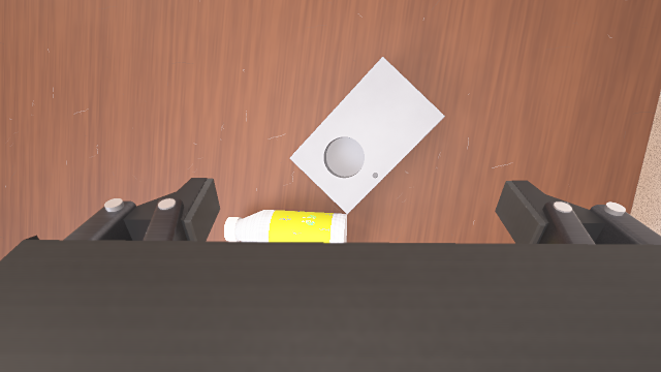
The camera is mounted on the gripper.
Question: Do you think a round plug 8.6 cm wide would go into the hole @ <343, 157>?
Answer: no

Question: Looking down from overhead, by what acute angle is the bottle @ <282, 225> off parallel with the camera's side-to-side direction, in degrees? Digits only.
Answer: 2

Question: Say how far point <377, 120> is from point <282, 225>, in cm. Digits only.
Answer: 15.9

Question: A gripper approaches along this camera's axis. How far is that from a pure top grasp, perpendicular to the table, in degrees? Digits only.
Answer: 10

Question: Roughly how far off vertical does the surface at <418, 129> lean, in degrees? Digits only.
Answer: 90

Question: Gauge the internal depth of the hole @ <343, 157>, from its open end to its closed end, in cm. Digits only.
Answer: 2.1

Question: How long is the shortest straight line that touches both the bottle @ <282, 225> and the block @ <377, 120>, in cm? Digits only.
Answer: 0.6

